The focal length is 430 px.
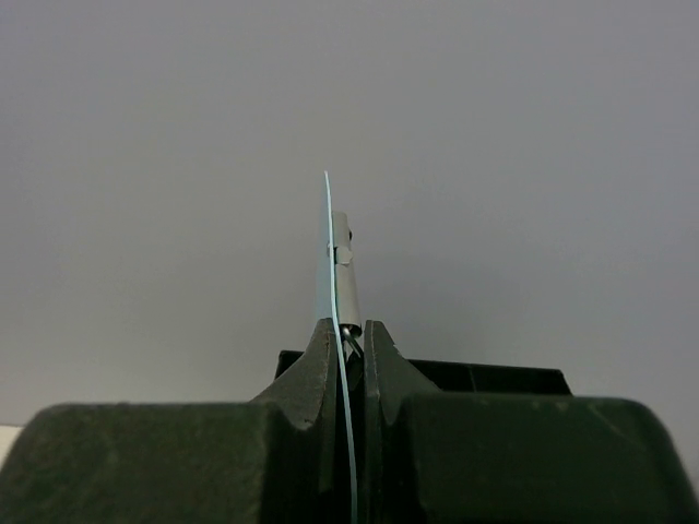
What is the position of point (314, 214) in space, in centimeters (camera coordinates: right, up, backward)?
(-3.9, 4.8, -41.3)

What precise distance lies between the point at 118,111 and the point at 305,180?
171 millimetres

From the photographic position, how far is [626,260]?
426 mm

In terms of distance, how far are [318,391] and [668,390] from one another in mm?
593

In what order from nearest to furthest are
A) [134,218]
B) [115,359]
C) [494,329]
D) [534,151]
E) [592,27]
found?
[592,27]
[534,151]
[134,218]
[494,329]
[115,359]

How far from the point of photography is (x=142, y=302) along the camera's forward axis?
0.48 metres

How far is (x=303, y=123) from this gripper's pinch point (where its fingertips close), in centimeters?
26.7

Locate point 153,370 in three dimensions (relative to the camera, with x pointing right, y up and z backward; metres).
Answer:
(-0.250, -0.132, -0.531)

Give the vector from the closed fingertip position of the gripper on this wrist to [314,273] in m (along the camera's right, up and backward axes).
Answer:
(-0.041, 0.014, -0.300)

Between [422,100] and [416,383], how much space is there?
1.032 ft

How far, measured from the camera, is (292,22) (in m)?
0.33

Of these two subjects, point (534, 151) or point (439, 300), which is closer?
point (534, 151)

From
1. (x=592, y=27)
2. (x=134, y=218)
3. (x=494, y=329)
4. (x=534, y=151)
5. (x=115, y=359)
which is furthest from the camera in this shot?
(x=115, y=359)

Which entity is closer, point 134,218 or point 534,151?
point 534,151

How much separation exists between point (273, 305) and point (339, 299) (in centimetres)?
33.1

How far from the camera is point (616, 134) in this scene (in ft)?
1.20

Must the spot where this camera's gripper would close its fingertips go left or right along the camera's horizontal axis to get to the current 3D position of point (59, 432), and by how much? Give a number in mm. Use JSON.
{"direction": "left", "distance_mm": 21}

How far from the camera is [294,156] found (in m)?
0.39

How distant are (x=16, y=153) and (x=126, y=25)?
6.58 inches

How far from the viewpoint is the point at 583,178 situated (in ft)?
1.26

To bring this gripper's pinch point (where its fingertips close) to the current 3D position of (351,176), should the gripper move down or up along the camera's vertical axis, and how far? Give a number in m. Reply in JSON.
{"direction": "up", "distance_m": 0.104}

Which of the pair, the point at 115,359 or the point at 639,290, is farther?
the point at 115,359

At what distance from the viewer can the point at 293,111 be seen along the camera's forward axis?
365 millimetres

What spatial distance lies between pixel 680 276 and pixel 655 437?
1.664 feet

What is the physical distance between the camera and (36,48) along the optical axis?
0.35 meters

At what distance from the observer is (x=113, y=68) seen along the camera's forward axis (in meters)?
0.35

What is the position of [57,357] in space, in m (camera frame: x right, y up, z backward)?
(-0.368, -0.115, -0.526)
